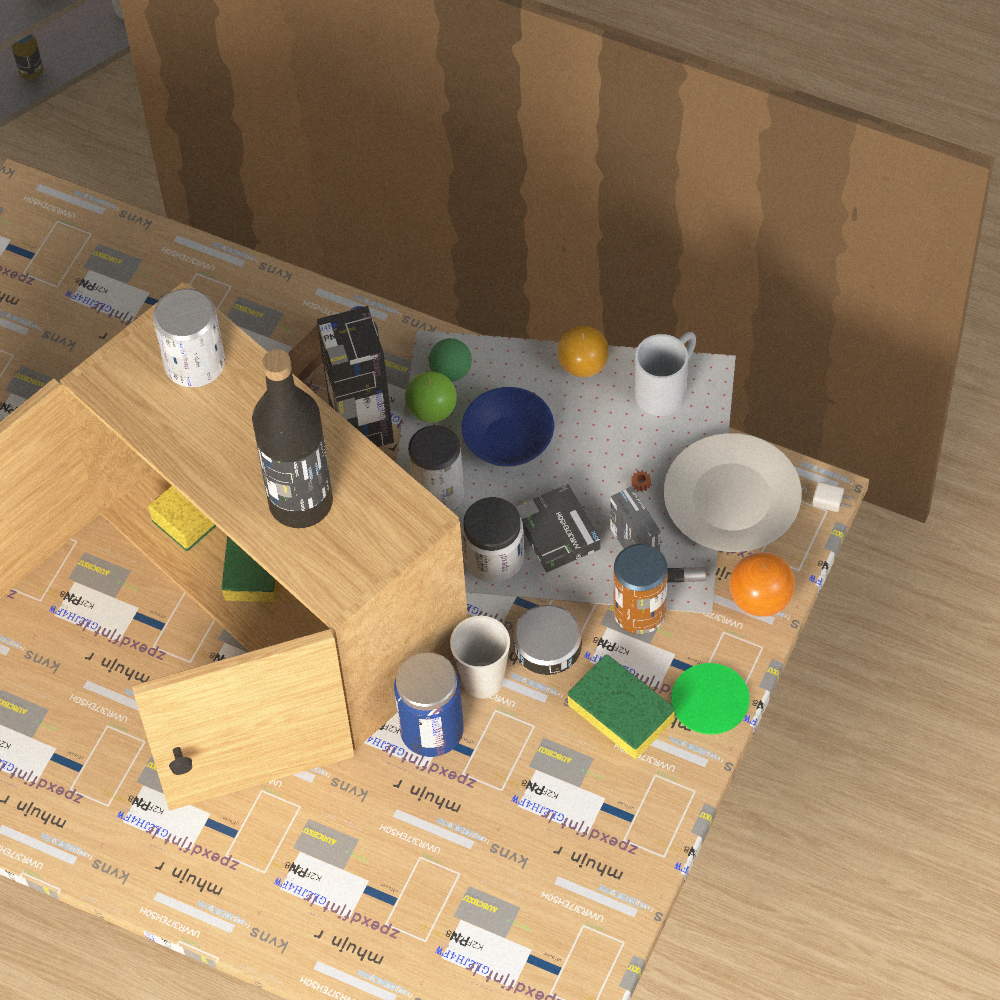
Input: Estimate how far from the lens the can located at (x=640, y=588) is.
Output: Roughly 3.70m
Input: Estimate how far from the lens the sponge located at (x=621, y=706) is.
Output: Roughly 3.72m
Input: Estimate how far from the lens pixel (x=722, y=526) is.
Output: Roughly 3.88m
Input: Estimate how far from the lens the gear located at (x=640, y=485) is.
Output: Roughly 3.90m
Input: Estimate how far from the lens the battery located at (x=686, y=574) is.
Output: Roughly 3.83m
